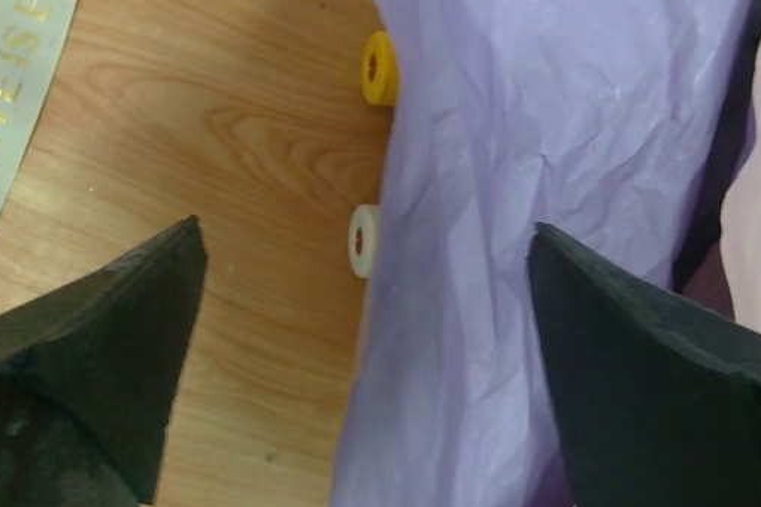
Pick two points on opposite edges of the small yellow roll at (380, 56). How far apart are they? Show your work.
Real size ≈ 2.8 cm
Edge pixels: (380, 30), (380, 106)
Size in the image = 106 − 30 = 76 px
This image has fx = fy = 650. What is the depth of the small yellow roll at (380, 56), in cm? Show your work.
Depth = focal length × real size / size in the image = 650 × 2.8 / 76 = 23.9 cm
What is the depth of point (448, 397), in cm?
20.2
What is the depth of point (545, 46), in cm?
20.8
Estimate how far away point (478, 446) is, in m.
0.20
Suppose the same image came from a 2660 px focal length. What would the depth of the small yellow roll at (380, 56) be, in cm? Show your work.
Depth = focal length × real size / size in the image = 2660 × 2.8 / 76 = 98.0 cm
